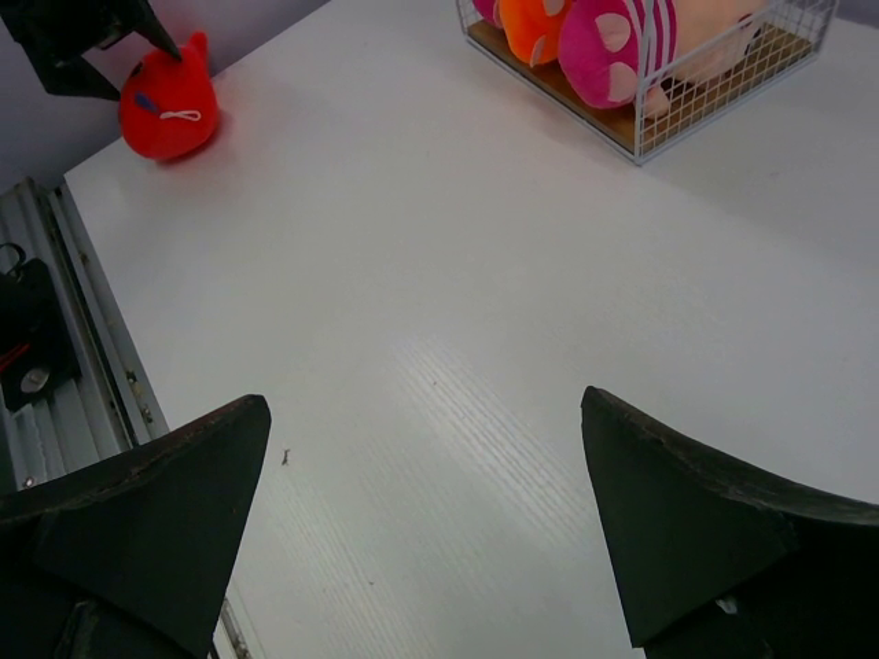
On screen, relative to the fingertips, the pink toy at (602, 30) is higher.
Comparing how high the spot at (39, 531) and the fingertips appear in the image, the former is lower.
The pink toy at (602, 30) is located 378 mm from the end effector's fingertips.
